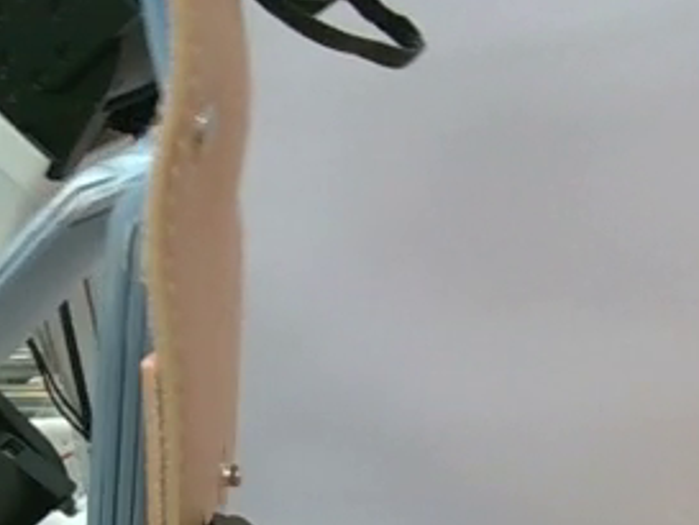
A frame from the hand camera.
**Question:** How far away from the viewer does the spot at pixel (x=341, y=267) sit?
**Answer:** About 71.3 centimetres.

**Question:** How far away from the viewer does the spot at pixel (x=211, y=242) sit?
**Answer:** About 14.0 centimetres.

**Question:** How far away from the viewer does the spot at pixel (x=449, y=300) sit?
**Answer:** About 70.5 centimetres.

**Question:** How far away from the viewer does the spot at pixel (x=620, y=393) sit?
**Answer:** About 70.2 centimetres.

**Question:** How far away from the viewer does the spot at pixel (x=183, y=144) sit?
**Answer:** About 12.1 centimetres.

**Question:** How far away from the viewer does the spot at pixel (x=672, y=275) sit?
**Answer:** About 67.5 centimetres.

